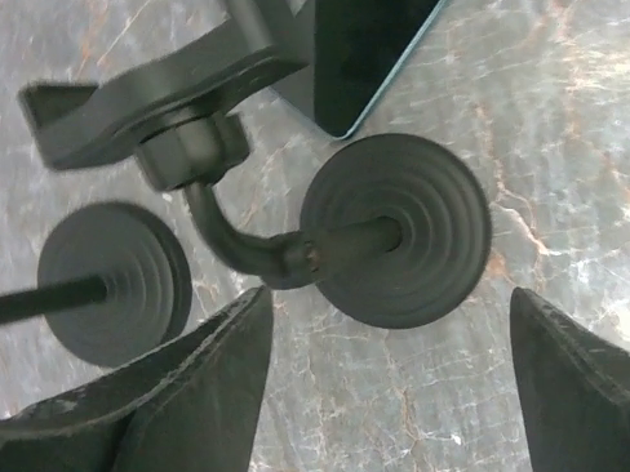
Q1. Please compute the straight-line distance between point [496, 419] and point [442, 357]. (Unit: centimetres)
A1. 4.7 cm

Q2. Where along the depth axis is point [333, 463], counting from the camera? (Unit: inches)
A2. 13.9 in

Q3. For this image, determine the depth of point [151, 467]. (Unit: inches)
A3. 3.1 in

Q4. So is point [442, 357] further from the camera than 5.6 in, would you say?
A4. yes

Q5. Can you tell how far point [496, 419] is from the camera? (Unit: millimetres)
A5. 311 mm

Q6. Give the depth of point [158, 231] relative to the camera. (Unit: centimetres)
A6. 37.8 cm

